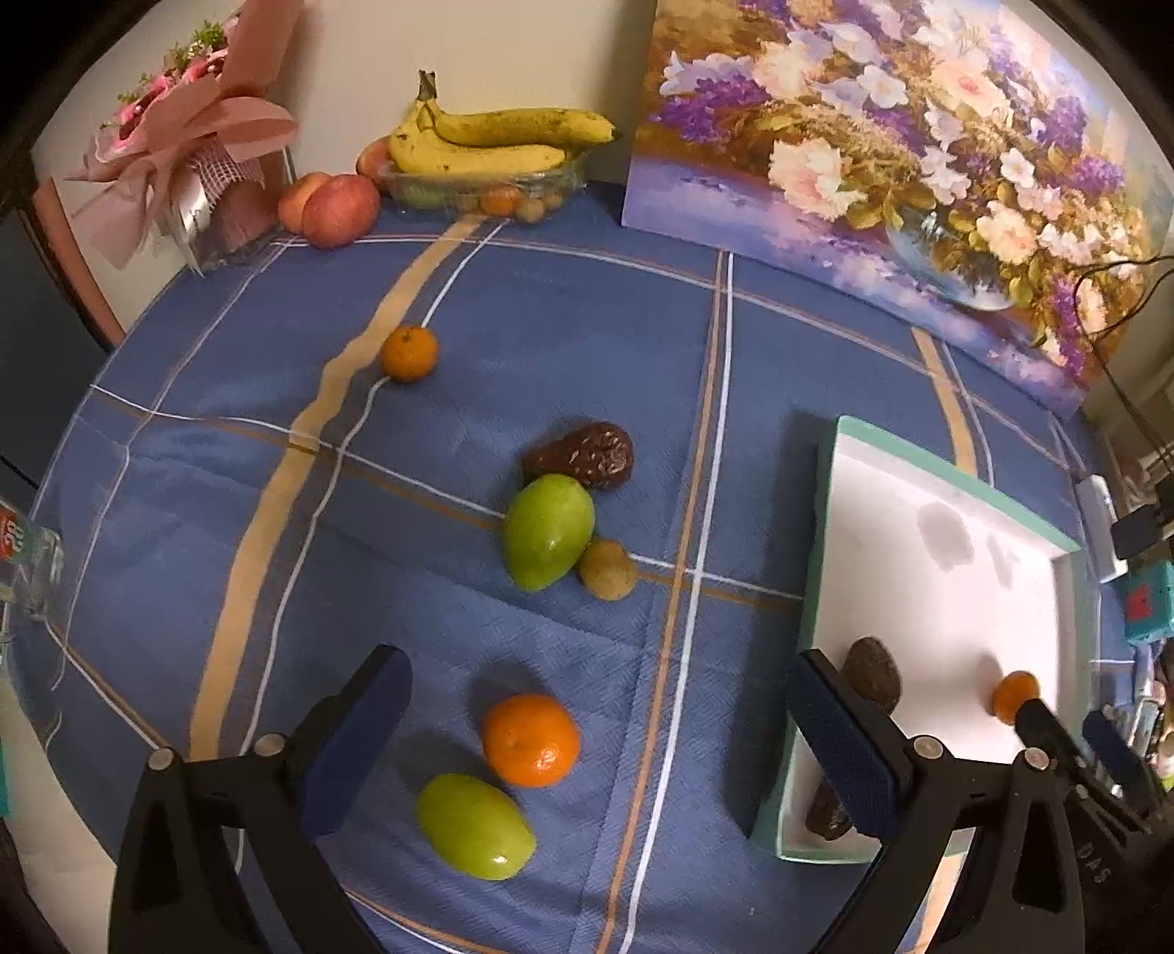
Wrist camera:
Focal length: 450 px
the green fruit at pixel (473, 825) → the small brown fruit at pixel (607, 569) length = 117 mm
the small brown fruit at pixel (607, 569) aperture needed = 27 mm
direct distance the dark avocado at pixel (585, 453)–the small orange at pixel (410, 354) = 120 mm
the dark avocado or the green fruit at pixel (473, 825) nearer camera = The green fruit
